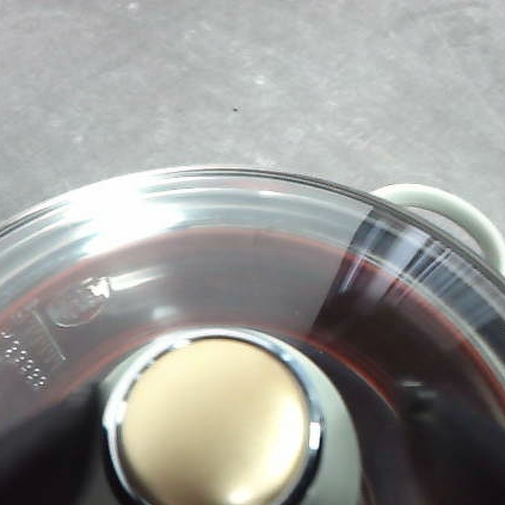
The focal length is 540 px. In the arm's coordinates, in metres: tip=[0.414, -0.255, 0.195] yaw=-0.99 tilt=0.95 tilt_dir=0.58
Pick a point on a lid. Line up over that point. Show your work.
Lid: at (307, 262)
Going straight down, the gripper lands at: (250, 396)
Gap right in the image: about 0.023 m
Gap up in the image: about 0.078 m
Image right, in the arm's axes = (cos(yaw), sin(yaw)) = (cos(-0.99), sin(-0.99)) = (0.549, -0.836)
Image up, in the arm's axes = (-sin(yaw), cos(yaw)) = (0.836, 0.549)
Move = gap right * image right + gap up * image up = 0.023 * (0.549, -0.836) + 0.078 * (0.836, 0.549) = (0.078, 0.024) m
Target = tip + move = (0.414, -0.255) + (0.078, 0.024) = (0.492, -0.231) m
Distance to move = sqrt(0.078^2 + 0.024^2) = 0.082 m
Lined up before the move (within 0.02 m)? 0.082 >= 0.02, so no
